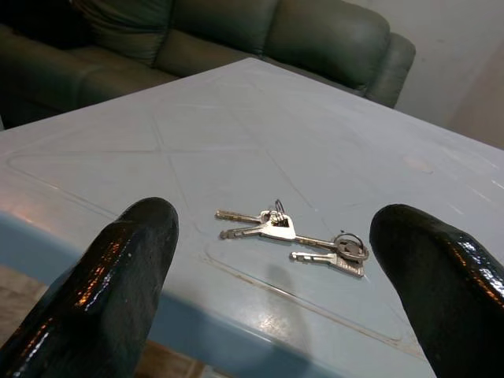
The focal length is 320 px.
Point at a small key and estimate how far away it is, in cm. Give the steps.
Location: (354, 268)
Edges: (297, 252), (363, 269)
Apparent span = √((363 - 297)² + (269 - 252)²) = 68 px
Physical span ≈ 5.1 cm
Depth = focal length · physical span / apparent span = 320 · 5.1 / 68 = 24.0 cm
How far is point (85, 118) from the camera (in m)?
0.303
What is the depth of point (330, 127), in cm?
53.4
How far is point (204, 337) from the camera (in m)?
0.165
